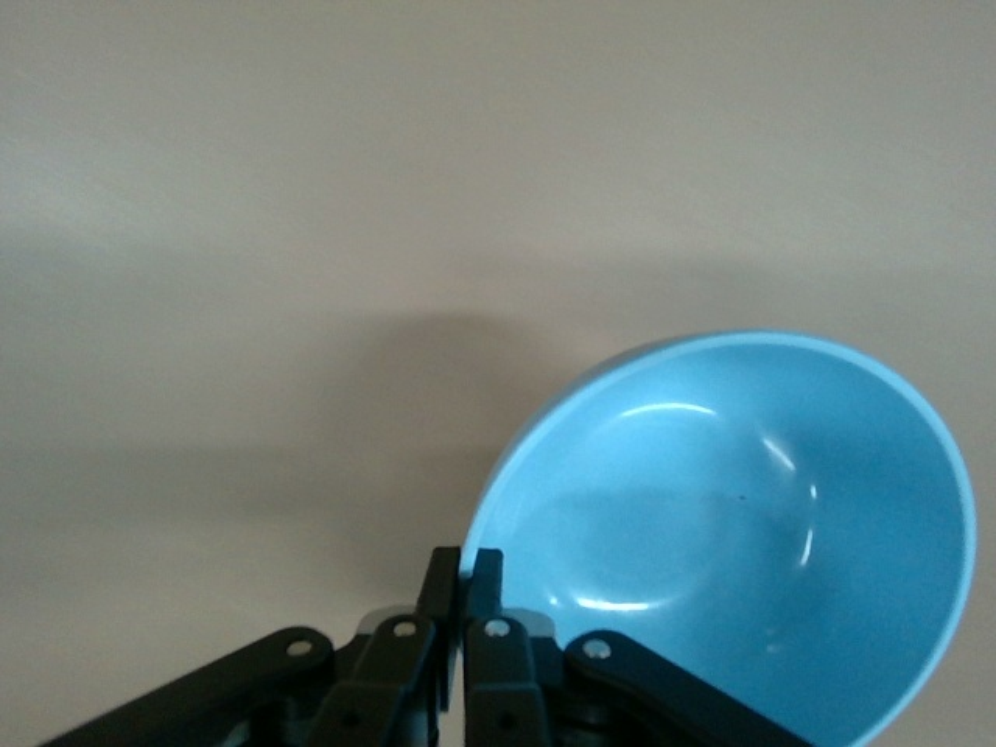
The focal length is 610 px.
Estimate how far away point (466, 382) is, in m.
0.256
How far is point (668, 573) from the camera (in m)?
0.190
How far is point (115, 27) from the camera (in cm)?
21.1
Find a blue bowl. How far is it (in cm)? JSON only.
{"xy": [744, 501], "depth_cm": 18.6}
